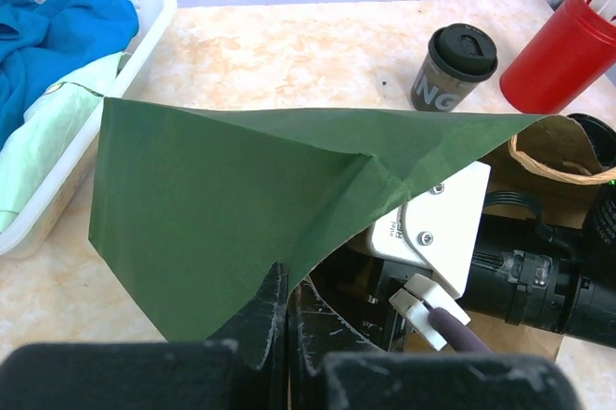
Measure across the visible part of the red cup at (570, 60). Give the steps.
Real size ≈ 10.1 cm
Edge pixels: (540, 30), (592, 82)
Size in pixels = √((592 − 540)² + (82 − 30)²) = 74 px
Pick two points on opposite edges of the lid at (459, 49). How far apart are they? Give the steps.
Real size ≈ 8.5 cm
Edge pixels: (434, 34), (494, 70)
Size in pixels = √((494 − 434)² + (70 − 34)²) = 70 px
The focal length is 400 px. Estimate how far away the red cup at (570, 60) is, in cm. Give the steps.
Depth = focal length × real size ÷ size in pixels = 400 × 10.1 ÷ 74 = 54.6 cm
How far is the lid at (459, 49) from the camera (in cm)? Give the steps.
Depth = focal length × real size ÷ size in pixels = 400 × 8.5 ÷ 70 = 48.6 cm
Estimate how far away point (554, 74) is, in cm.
55.4
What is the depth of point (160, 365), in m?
0.033
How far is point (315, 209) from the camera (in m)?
0.138
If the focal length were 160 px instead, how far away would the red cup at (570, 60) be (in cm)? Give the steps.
Depth = focal length × real size ÷ size in pixels = 160 × 10.1 ÷ 74 = 21.8 cm
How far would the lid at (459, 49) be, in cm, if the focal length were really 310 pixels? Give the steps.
Depth = focal length × real size ÷ size in pixels = 310 × 8.5 ÷ 70 = 37.6 cm
